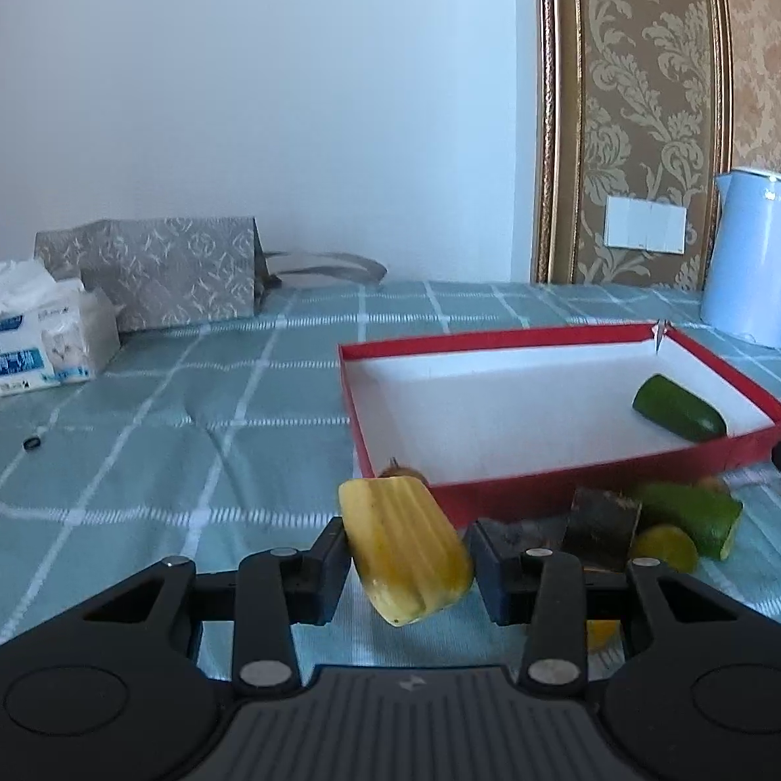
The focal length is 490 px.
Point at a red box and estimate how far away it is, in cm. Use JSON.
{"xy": [508, 420], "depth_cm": 34.4}
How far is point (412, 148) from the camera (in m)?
0.749
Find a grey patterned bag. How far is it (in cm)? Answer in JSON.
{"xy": [173, 271], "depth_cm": 50.3}
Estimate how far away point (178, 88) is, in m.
0.638
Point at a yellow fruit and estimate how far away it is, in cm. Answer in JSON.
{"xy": [414, 565], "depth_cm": 12.3}
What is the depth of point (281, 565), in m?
0.097
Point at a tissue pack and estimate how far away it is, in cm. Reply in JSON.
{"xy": [60, 342], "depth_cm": 37.7}
